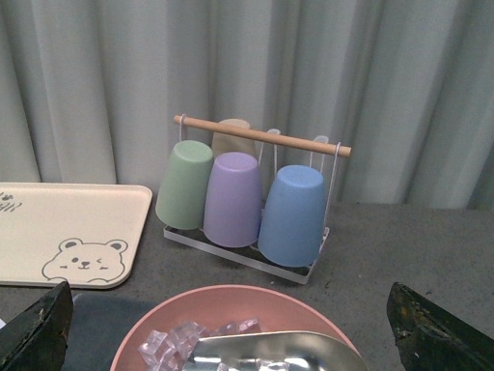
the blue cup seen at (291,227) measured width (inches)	2.7
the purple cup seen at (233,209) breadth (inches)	2.8
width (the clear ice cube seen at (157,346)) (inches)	1.1
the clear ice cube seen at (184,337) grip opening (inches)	1.2
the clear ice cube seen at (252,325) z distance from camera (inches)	14.3
